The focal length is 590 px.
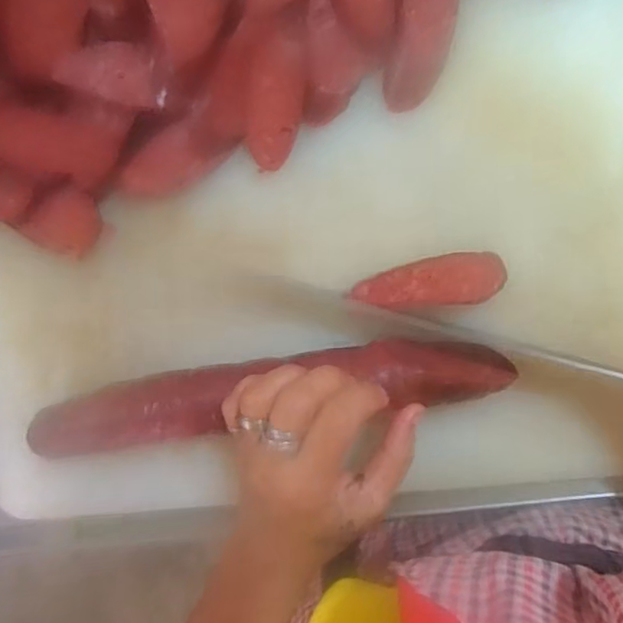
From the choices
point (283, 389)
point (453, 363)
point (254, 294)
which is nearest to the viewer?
point (283, 389)

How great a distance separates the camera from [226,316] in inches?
14.12

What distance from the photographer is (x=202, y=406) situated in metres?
0.323

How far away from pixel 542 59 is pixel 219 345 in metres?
0.257

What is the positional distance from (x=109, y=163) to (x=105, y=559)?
3.868 feet

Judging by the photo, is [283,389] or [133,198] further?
[133,198]

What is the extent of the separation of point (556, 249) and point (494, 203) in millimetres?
46

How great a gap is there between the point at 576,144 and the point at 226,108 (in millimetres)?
208

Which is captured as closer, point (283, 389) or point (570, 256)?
point (283, 389)

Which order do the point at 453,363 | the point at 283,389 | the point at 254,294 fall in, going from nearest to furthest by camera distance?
the point at 283,389
the point at 453,363
the point at 254,294

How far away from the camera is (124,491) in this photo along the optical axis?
37.1 cm

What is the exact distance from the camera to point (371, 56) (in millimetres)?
348

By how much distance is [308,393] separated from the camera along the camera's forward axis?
0.280m

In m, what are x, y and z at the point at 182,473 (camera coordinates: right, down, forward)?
(-0.080, 0.101, 0.369)

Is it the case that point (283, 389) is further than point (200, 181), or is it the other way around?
point (200, 181)

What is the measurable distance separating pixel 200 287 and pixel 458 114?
188 millimetres

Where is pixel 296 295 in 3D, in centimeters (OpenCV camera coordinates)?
(-0.9, -1.0, 34.9)

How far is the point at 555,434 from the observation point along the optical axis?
1.085ft

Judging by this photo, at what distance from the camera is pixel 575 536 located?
1.042 feet

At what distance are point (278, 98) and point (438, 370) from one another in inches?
7.20

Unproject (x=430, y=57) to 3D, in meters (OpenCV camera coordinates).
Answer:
(0.071, -0.151, 0.348)

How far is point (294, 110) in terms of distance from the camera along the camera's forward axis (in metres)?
0.348

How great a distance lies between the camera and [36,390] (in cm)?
37.5
